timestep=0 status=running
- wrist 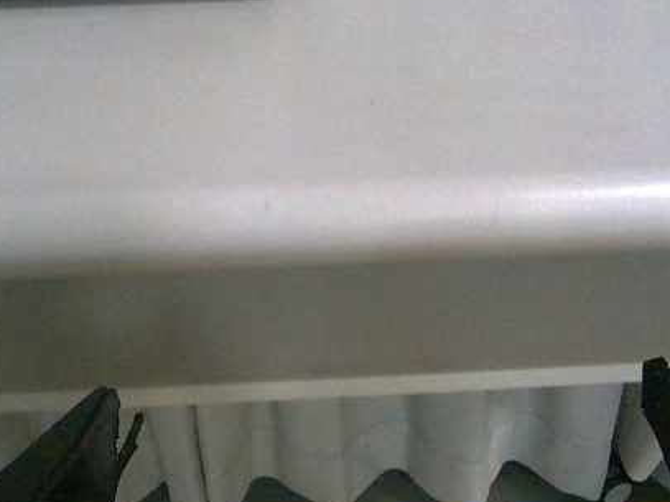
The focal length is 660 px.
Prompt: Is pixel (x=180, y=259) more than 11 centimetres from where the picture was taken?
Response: Yes

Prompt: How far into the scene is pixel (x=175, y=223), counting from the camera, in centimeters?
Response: It's roughly 23.3 centimetres from the lens.

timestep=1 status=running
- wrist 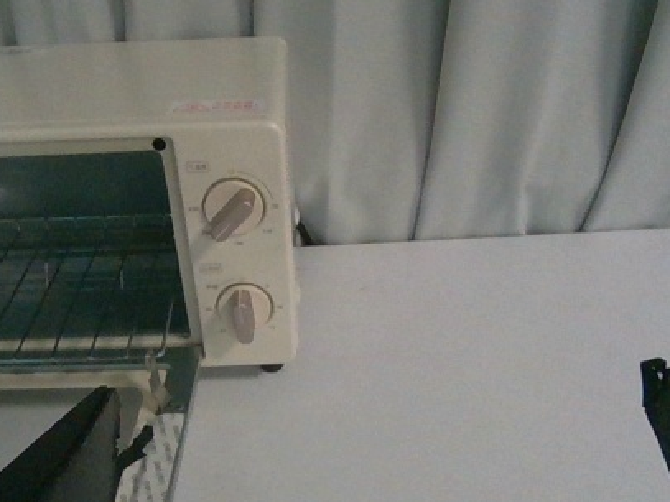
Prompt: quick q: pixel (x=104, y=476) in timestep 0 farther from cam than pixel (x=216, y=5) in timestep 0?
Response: No

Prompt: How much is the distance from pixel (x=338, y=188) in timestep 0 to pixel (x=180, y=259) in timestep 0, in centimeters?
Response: It comes to 6.3 centimetres.

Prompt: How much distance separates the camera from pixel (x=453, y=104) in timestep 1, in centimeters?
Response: 54.6 centimetres.

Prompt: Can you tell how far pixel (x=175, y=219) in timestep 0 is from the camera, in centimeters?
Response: It's 23.2 centimetres away.

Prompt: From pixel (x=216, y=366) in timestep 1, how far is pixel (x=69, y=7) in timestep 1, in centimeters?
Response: They're about 30.2 centimetres apart.

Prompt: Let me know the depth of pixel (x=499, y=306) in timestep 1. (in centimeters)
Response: About 56.0 centimetres.

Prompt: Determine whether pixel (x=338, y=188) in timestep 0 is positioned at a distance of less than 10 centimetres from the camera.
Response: No

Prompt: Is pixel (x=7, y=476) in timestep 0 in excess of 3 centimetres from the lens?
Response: Yes

